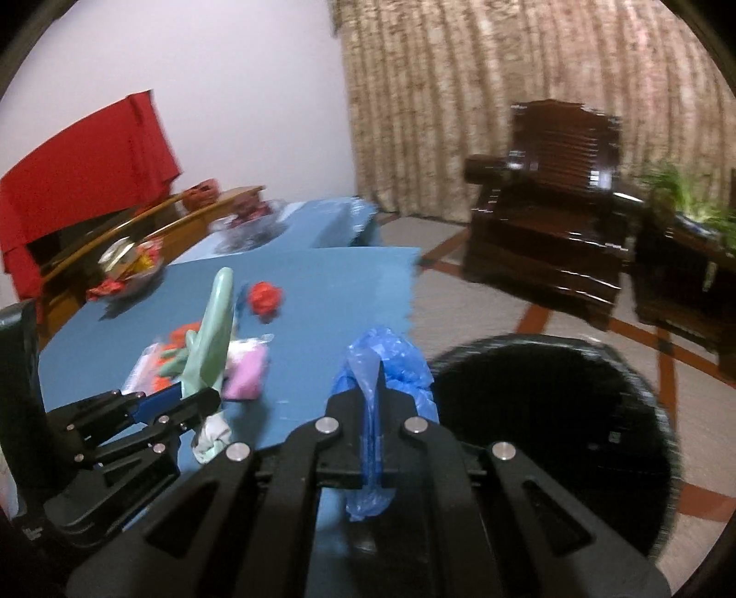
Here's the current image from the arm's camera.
Checking: how far is the surface at (x=463, y=391) from my camera right now? Spell it out. twelve inches
Tell me by how much the bin at (x=552, y=414) is farther from the camera than the bag at (x=391, y=364). Spell it out. six inches
What distance is the surface at (x=486, y=153) from the camera at? Spell it out. sixty-eight inches
Find the distance between the bag at (x=391, y=364) and the bin at (x=552, y=414). Spell it out. twelve inches
